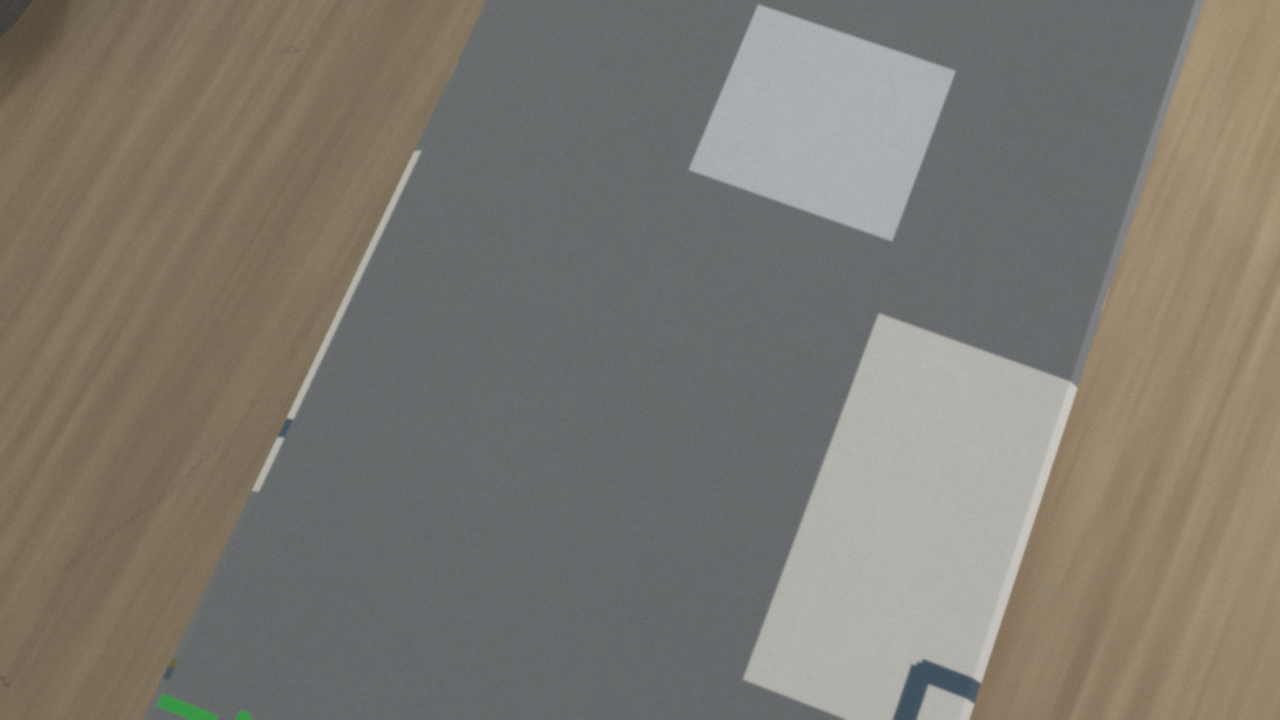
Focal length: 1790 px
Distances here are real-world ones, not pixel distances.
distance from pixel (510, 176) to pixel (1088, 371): 26.2 cm.
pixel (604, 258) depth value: 14.8 cm.
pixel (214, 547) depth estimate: 37.7 cm.
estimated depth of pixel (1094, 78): 15.3 cm.
